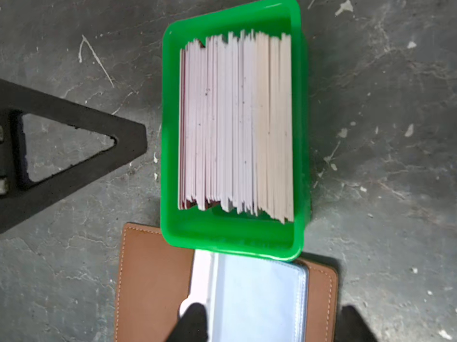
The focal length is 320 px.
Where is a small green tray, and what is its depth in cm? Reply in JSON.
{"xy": [221, 231], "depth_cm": 19.1}
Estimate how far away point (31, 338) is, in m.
0.328
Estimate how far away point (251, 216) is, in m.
0.189
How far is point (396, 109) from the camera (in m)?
0.184
